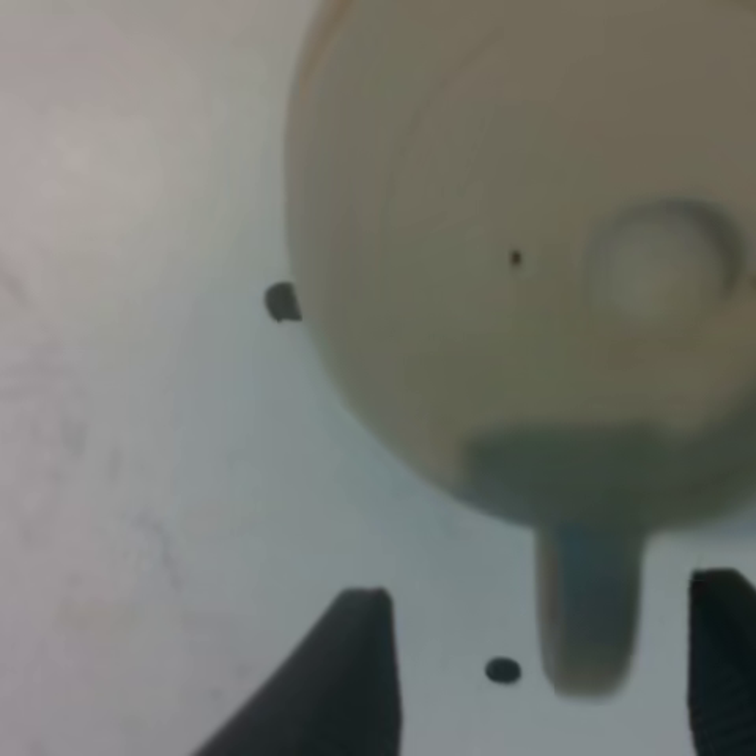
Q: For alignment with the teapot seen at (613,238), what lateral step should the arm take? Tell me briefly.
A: Roughly 18 mm right.
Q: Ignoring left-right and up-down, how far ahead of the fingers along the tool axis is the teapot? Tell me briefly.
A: 64 mm more.
